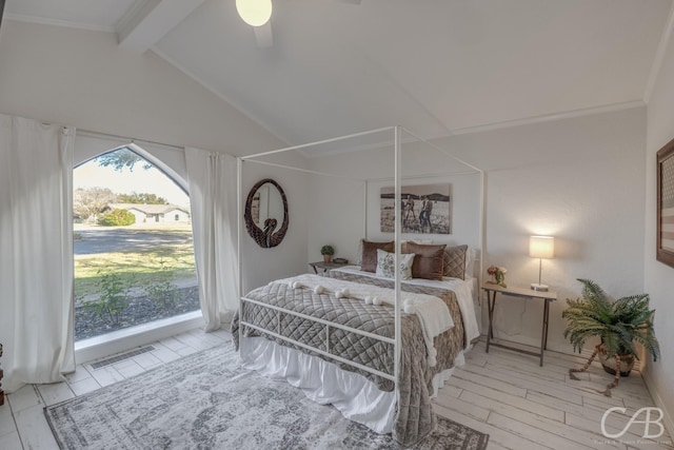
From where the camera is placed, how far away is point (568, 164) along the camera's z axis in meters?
3.05

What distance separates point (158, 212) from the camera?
141 inches

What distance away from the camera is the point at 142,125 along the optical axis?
3.21 m

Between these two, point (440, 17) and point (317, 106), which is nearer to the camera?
point (440, 17)

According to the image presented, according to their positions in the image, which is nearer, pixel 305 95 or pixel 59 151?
pixel 59 151

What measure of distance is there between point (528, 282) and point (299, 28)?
3373 mm

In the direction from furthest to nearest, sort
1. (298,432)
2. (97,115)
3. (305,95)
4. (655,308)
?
(305,95) → (97,115) → (655,308) → (298,432)

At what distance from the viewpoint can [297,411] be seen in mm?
2178

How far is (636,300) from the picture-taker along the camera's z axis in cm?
258

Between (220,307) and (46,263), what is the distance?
5.71ft

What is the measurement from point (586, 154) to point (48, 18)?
4.92 meters

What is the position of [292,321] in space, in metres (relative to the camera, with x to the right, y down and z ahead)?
(-0.36, 0.77, 2.46)

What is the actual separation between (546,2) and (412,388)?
2.63m

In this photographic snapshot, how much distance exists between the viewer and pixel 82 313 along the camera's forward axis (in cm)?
304

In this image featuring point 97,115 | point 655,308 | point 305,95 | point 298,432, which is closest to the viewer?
point 298,432

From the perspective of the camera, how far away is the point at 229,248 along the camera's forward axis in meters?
3.90

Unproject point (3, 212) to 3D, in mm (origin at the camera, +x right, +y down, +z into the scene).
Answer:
(-2590, -98, 2408)

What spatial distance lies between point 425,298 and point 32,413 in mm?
2977

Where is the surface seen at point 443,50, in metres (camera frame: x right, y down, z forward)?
(0.88, -1.43, 2.54)

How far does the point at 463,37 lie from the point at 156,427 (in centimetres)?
354

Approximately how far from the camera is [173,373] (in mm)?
2719

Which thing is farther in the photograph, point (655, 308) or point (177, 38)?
point (177, 38)

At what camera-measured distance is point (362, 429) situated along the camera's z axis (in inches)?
78.6
